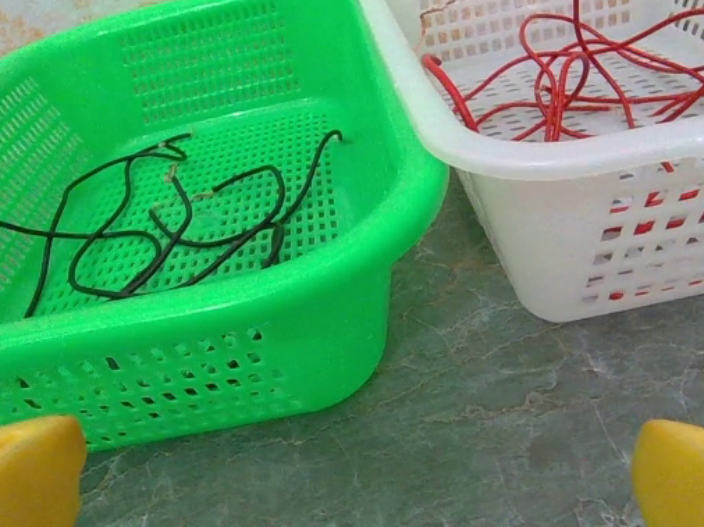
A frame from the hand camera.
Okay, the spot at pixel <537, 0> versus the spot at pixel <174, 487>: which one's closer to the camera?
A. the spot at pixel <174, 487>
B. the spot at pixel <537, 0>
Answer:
A. the spot at pixel <174, 487>
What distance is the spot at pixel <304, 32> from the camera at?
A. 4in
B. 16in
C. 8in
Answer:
B. 16in
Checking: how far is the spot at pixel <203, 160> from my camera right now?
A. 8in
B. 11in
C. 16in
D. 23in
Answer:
C. 16in
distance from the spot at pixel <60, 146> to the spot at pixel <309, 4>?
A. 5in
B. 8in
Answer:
B. 8in
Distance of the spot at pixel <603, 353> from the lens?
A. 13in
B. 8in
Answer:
B. 8in
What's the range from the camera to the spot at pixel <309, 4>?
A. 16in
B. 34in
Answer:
A. 16in
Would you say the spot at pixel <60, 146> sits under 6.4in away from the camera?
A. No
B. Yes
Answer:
A. No
